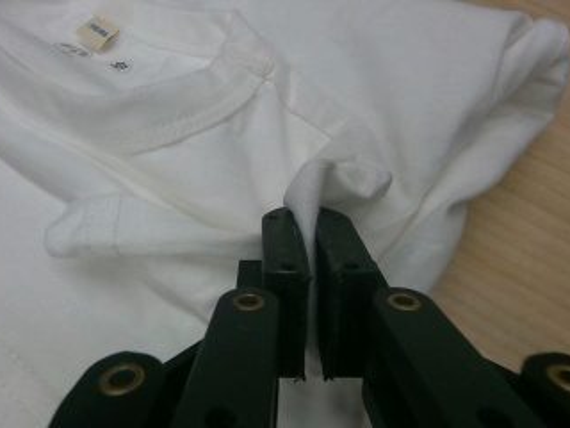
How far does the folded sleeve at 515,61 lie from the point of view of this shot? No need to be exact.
132 mm.

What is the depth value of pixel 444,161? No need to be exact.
117 mm.

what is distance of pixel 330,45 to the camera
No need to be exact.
155 mm.

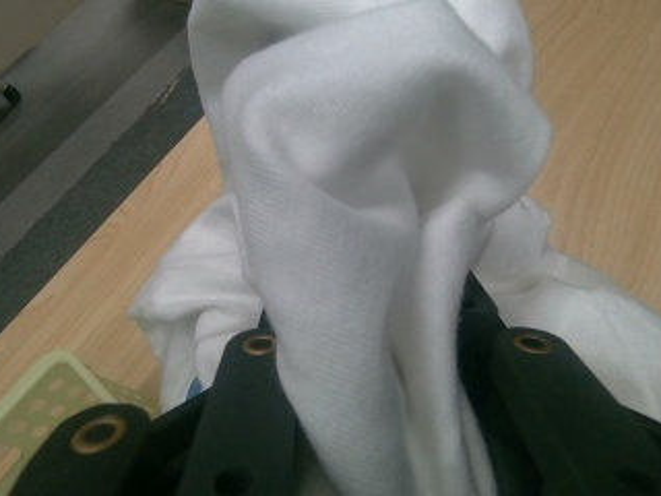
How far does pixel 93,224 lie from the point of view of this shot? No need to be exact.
1265 mm.

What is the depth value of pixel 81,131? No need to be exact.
1478 mm.

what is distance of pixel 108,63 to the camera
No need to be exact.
1628 mm.

